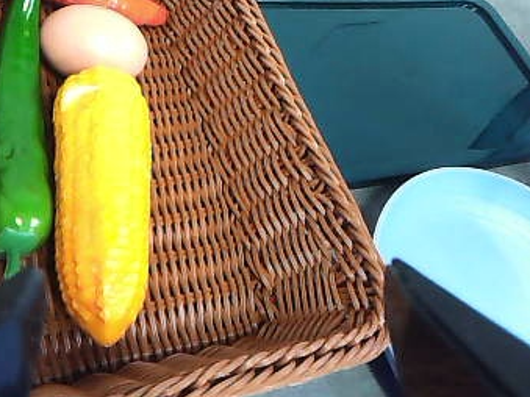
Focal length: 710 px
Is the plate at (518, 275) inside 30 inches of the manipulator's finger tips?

Yes

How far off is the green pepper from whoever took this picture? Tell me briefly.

Its depth is about 13.5 inches.

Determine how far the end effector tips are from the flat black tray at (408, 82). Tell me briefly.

About 17.4 inches straight-line.

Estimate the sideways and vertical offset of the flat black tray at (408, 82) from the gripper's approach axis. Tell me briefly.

Go 5.7 inches to the right and 3.8 inches down.

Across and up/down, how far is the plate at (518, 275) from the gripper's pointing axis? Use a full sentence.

It's 7.5 inches to the right and 7.4 inches down in the gripper's frame.

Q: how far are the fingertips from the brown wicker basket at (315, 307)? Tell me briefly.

My estimate: 9.4 inches.

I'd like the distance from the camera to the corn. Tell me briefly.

Its depth is about 12.5 inches.

